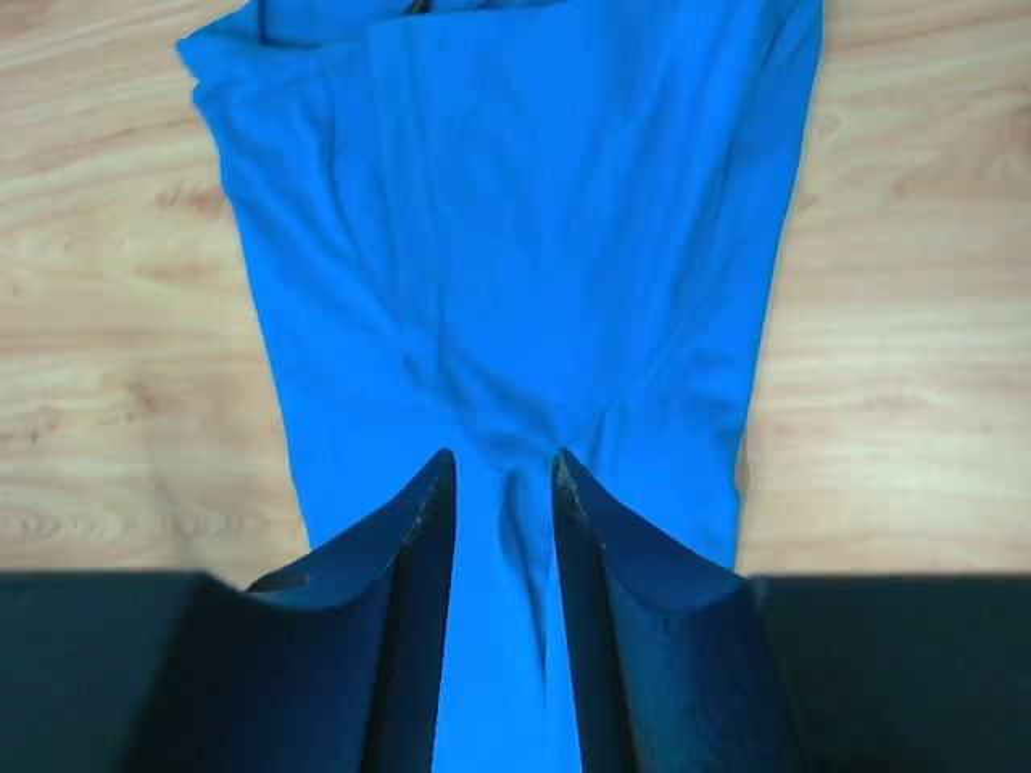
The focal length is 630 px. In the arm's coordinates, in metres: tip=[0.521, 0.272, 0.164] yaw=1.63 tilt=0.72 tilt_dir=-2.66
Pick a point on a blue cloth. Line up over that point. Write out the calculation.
Blue cloth: at (509, 210)
Going straight down, the gripper lands at: (607, 370)
Gap right in the picture ≈ -0.044 m
Gap up in the picture ≈ 0.067 m
Picture right, in the arm's axes = (cos(yaw), sin(yaw)) = (cos(1.63), sin(1.63)) = (-0.059, 0.998)
Picture up, in the arm's axes = (-sin(yaw), cos(yaw)) = (-0.998, -0.059)
Move = gap right × picture right + gap up × picture up = -0.044 × (-0.059, 0.998) + 0.067 × (-0.998, -0.059) = (-0.064, -0.048) m
Goal = tip + move = (0.521, 0.272) + (-0.064, -0.048) = (0.457, 0.224) m
Distance to move = √((-0.064)² + (-0.048)²) = 0.080 m
Already lined up (within 0.02 m)? 0.080 ≥ 0.02, so no
